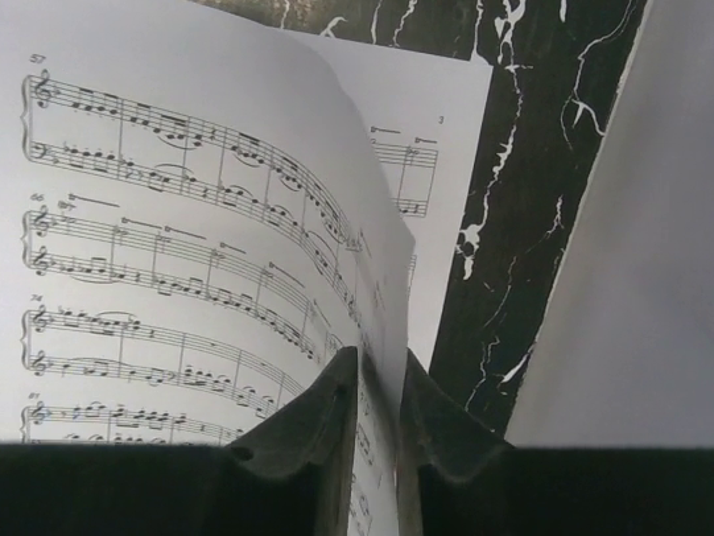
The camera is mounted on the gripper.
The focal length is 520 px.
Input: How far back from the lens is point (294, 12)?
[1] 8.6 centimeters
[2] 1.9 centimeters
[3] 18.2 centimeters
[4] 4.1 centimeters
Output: 3
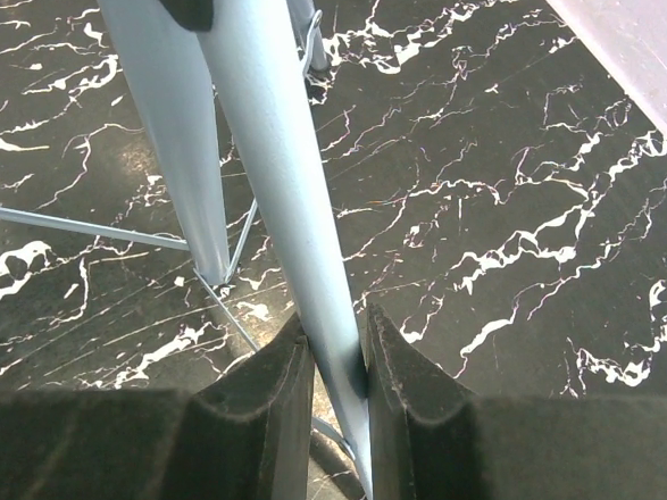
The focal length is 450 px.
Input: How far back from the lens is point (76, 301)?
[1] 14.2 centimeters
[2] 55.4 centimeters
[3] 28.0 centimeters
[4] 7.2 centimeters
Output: 3
